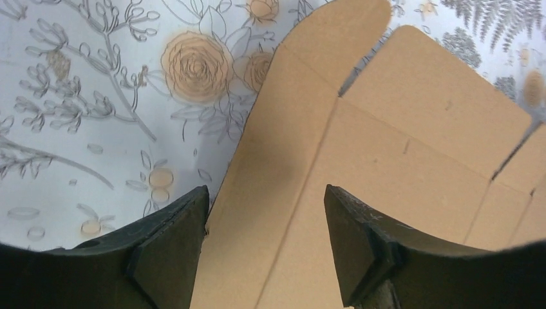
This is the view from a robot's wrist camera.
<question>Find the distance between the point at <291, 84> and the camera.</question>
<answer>16.7 centimetres</answer>
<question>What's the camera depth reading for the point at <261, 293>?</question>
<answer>18.1 centimetres</answer>
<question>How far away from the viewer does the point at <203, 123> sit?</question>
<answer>15.9 centimetres</answer>
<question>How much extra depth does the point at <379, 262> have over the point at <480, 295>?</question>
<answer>3.2 centimetres</answer>
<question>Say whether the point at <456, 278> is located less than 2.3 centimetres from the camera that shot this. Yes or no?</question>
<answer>No</answer>
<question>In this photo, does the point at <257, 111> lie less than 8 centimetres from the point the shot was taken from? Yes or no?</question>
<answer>No</answer>
